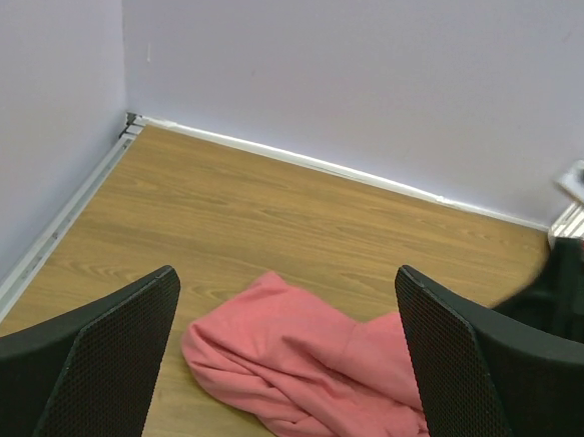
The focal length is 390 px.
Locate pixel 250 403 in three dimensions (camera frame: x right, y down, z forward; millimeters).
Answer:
(-39, 178, 373)

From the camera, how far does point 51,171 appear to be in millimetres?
517

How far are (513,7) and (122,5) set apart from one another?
1.890 ft

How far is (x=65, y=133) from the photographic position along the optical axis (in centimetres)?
53.3

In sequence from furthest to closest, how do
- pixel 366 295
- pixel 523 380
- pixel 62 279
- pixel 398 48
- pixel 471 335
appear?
1. pixel 398 48
2. pixel 366 295
3. pixel 62 279
4. pixel 471 335
5. pixel 523 380

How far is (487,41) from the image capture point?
1.916 ft

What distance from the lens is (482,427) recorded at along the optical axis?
3.05 inches

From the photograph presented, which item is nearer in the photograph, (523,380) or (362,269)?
(523,380)

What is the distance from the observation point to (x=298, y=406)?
0.374 metres

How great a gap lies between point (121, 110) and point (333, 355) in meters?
0.574

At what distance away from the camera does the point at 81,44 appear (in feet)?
1.701

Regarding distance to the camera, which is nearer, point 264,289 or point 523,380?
point 523,380

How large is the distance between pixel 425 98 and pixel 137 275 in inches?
20.54

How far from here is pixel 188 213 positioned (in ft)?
1.853

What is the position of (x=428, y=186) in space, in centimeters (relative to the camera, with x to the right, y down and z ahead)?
(26.9, -6.3, 76.9)

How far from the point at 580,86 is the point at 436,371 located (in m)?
0.705

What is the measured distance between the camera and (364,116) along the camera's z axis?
2.251 feet

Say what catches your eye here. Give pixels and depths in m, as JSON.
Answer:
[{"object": "shirt", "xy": [319, 371], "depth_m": 0.387}]
